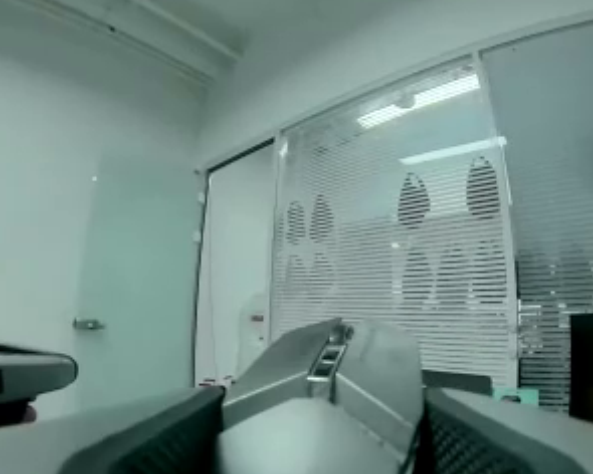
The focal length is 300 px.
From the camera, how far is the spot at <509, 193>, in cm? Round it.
~94 cm
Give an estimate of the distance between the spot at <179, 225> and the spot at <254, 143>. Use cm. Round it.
~86 cm
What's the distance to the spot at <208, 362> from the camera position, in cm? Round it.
~218 cm
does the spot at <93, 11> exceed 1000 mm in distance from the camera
yes
